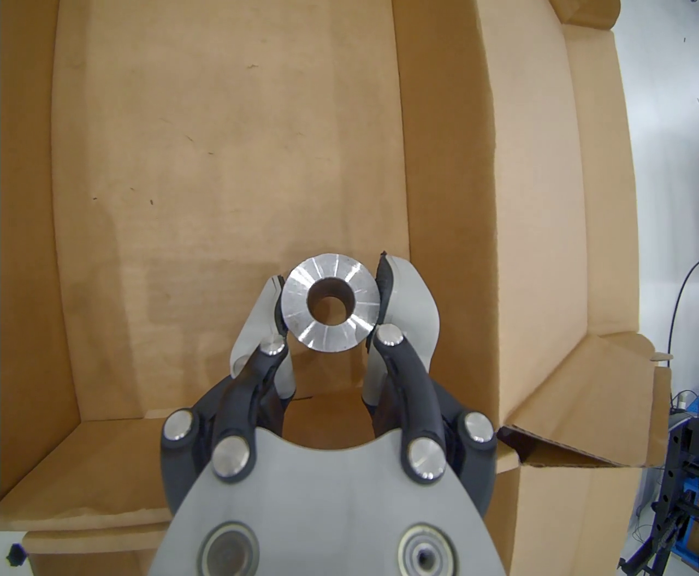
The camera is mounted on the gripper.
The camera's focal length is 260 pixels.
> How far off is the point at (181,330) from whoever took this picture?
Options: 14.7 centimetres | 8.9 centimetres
14.7 centimetres
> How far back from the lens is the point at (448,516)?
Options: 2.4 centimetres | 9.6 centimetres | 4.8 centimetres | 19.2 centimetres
4.8 centimetres
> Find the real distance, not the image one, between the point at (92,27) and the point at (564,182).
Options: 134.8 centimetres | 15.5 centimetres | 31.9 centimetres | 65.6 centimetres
31.9 centimetres
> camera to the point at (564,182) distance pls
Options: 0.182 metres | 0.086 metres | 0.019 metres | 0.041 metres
0.182 metres
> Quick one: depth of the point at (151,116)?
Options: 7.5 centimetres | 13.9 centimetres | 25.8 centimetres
13.9 centimetres
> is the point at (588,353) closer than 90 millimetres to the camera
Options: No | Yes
No
